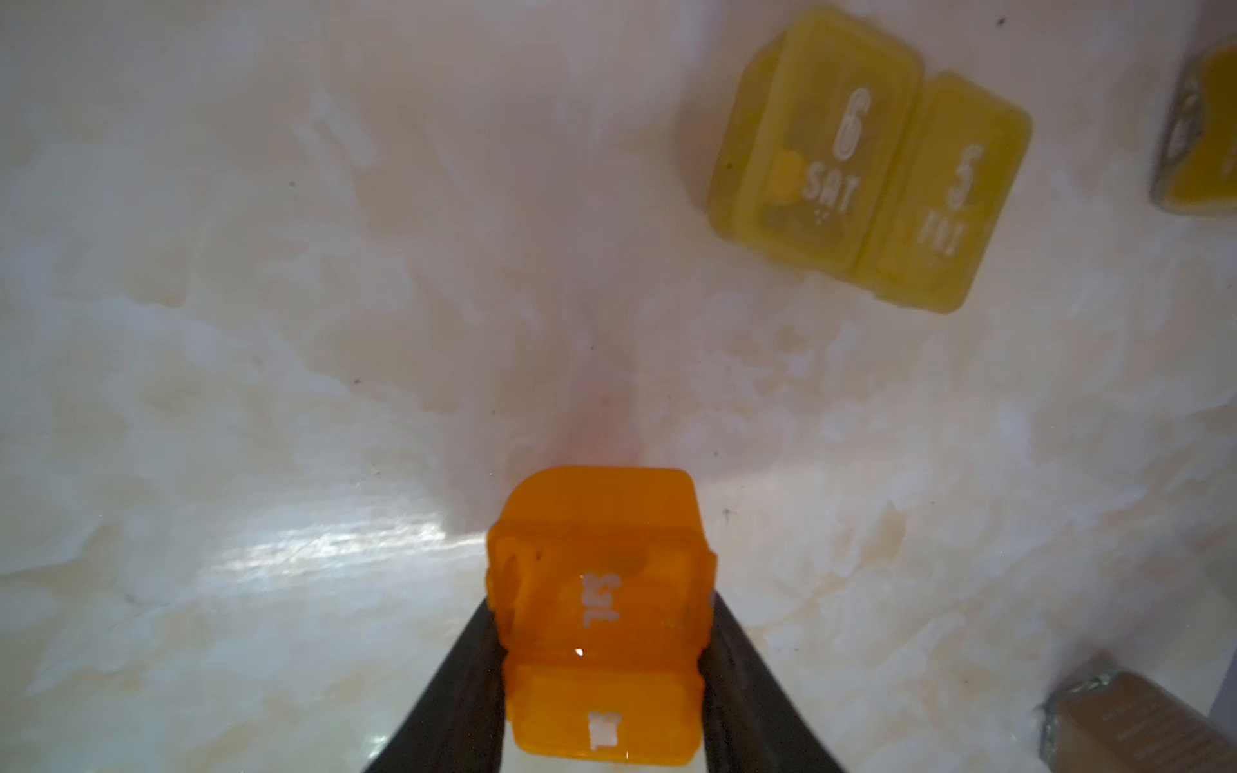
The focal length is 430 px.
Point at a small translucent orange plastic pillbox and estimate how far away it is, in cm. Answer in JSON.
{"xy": [616, 600], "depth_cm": 7.5}
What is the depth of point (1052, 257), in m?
0.130
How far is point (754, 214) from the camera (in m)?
0.088
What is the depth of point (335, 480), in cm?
10.4
